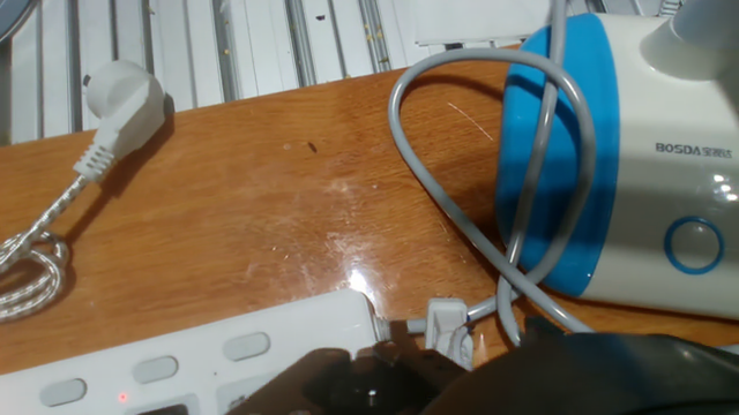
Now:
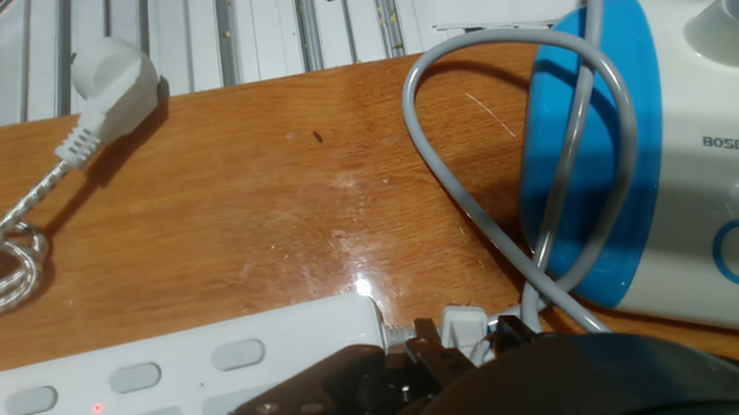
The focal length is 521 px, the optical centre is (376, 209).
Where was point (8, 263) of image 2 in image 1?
[34, 269]
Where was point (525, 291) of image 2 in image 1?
[500, 283]
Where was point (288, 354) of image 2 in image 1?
[290, 345]
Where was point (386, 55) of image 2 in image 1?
[373, 70]
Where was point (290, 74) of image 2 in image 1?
[286, 89]
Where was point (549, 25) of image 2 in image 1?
[521, 40]
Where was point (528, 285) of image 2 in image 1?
[502, 278]
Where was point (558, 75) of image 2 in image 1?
[528, 89]
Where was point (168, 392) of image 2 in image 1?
[185, 381]
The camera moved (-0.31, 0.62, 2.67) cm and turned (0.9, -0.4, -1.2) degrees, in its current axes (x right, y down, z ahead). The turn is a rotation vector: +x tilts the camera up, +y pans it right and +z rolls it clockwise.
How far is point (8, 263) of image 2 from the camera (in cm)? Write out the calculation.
Same point in image 1: (34, 269)
Lens distortion: small
Without the rotation = (34, 269) rotated by (-0.9, 0.4, 1.2) degrees = (37, 270)
Parallax in x = 37 - 8 = 29 px
Pixels from centre = 37 - 376 = -339 px
Depth = (focal length × move right - pixels from centre × move ahead) / parallax = (521 × (-0.31) - (-339) × 2.67) / 29 = (-161.51 - (-905.13)) / 29 = 743.62 / 29 = 25.6 cm
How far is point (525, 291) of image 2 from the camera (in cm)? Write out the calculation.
Same point in image 1: (500, 283)
Lens distortion: small
Without the rotation = (500, 283) rotated by (-0.9, 0.4, 1.2) degrees = (502, 294)
Parallax in x = 502 - 525 = -23 px
Pixels from centre = 502 - 376 = 126 px
Depth = (focal length × move right - pixels from centre × move ahead) / parallax = (521 × (-0.31) - 126 × 2.67) / (-23) = (-161.51 - 336.42) / (-23) = -497.93 / (-23) = 21.6 cm
